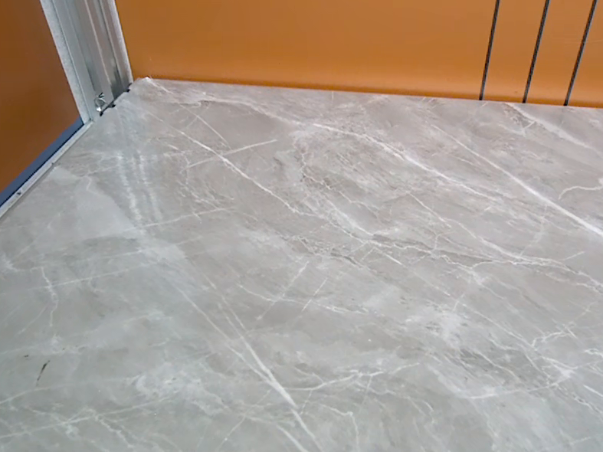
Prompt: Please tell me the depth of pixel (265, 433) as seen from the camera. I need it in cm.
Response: ~19.4cm

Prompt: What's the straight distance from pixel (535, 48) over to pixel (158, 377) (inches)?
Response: ~15.0in

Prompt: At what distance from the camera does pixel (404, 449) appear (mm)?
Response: ~185mm

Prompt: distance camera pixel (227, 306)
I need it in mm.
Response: ~249mm

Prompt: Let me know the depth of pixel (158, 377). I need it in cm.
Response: ~21.9cm

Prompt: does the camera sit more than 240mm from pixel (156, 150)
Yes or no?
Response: Yes

